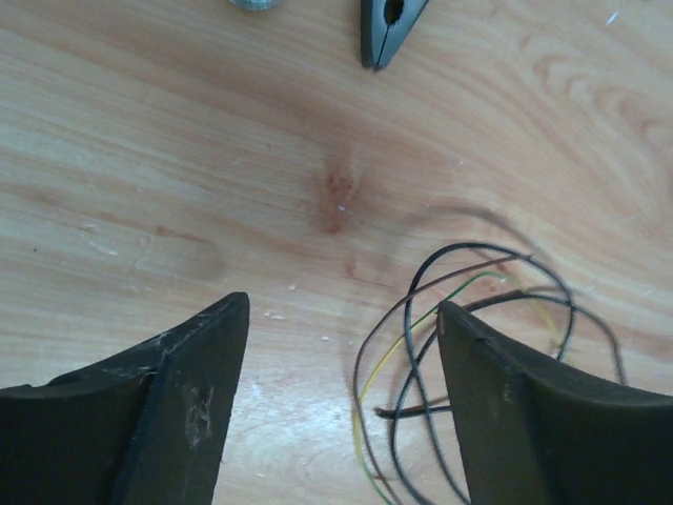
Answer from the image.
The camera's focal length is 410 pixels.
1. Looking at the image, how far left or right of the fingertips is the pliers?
1.5 centimetres right.
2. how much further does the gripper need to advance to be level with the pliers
About 8.1 centimetres.
